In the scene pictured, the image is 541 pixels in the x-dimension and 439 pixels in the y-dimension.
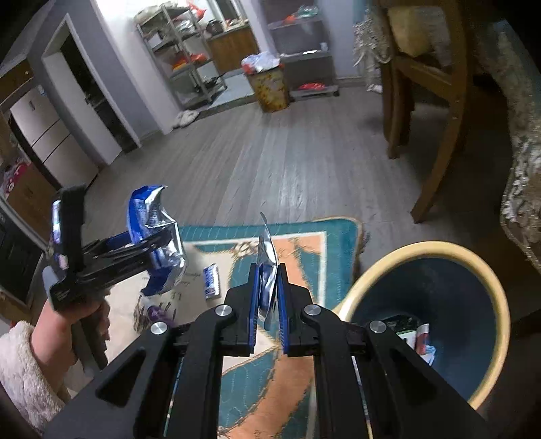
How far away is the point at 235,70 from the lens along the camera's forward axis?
8.470 ft

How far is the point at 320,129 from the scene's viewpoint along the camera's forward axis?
0.917m

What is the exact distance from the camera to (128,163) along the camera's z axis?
1652 millimetres

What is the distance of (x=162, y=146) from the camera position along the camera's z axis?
1.512m

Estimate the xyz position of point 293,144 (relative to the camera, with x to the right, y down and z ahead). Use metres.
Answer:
(0.115, -0.353, 0.899)

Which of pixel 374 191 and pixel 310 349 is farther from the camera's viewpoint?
pixel 374 191

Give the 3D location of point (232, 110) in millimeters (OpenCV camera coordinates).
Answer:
(-282, -872, 1462)

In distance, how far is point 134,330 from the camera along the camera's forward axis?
11.67 inches

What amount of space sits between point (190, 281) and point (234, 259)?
0.296 feet

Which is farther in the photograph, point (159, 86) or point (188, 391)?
point (159, 86)

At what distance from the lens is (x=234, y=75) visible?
103.94 inches

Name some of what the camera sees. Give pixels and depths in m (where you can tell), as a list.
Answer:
- small white-and-blue sachet (211, 282): 0.305 m
- patterned rug (314, 236): 0.305 m
- thin silver wrapper (266, 250): 0.122 m
- yellow-rimmed bin (500, 304)

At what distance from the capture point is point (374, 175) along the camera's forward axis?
0.644 metres

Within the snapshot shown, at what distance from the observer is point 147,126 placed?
1633 mm

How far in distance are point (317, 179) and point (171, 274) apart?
0.613 meters

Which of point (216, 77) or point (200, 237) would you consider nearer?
point (200, 237)

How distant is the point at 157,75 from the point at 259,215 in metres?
1.918

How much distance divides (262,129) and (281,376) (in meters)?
1.129
